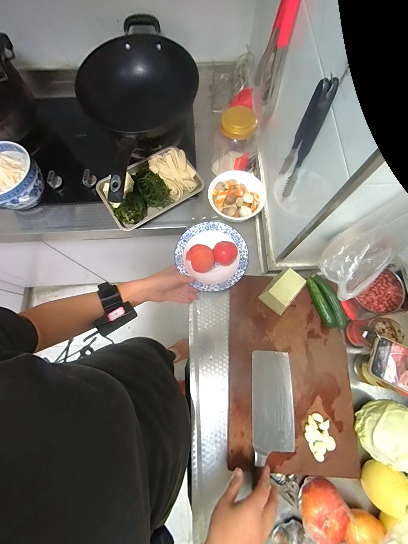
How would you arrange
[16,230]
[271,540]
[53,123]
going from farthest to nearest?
[53,123] > [16,230] > [271,540]

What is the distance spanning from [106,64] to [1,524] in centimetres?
90.4

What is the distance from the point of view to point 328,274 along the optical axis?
0.840 ft

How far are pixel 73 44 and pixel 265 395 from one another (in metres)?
1.526

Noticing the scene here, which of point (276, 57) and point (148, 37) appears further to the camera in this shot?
point (148, 37)

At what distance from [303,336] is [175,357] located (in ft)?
2.861

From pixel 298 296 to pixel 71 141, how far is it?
81.7 centimetres

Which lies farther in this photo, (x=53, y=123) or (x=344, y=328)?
(x=53, y=123)

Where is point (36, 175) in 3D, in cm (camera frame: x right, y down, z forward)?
(-43.3, -24.8, 57.7)

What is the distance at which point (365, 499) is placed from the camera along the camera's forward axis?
460mm

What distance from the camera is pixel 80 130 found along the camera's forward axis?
711 millimetres

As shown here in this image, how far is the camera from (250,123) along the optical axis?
0.525m

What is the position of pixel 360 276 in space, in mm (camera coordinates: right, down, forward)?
(202, 5, 290)

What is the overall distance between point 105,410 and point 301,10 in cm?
68.0

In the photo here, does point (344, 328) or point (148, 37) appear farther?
point (148, 37)

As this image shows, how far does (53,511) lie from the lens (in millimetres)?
180

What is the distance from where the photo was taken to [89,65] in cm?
61.1

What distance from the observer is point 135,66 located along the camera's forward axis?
659 mm

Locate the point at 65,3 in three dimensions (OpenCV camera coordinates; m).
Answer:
(-0.493, -0.959, 0.800)

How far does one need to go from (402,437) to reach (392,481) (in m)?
0.100

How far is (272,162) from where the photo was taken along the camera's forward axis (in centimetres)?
60.9

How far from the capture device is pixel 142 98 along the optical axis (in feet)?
2.392

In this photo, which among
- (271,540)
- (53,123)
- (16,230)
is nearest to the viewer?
(271,540)
